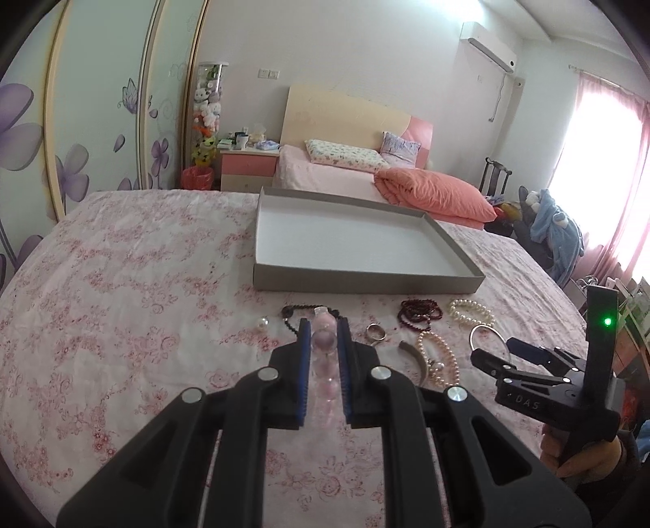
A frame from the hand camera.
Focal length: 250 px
nearer the camera? the spot at pixel <484, 339> or the spot at pixel <255, 336> Answer: the spot at pixel <255, 336>
nearer the camera? the spot at pixel <304, 257> or the spot at pixel <199, 133> Answer: the spot at pixel <304, 257>
nearer the camera? the spot at pixel <524, 378> or the spot at pixel <224, 330> Answer: the spot at pixel <524, 378>
